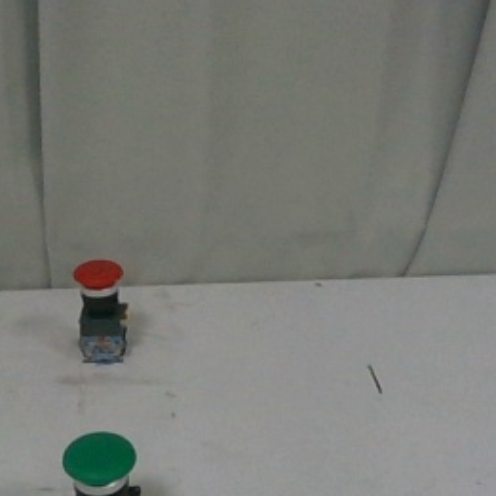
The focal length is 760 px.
Would the green button @ <97, 460> make it through a 2 cm-wide passage?
no
Judging from the image, how far is the green button @ <97, 460> from the red-capped button @ <101, 272> in centimeters?
21.7
what depth is the red-capped button @ <101, 272> at
[centimeters]
58.0
Report the depth value at the green button @ <97, 460>. [centimeters]
39.4
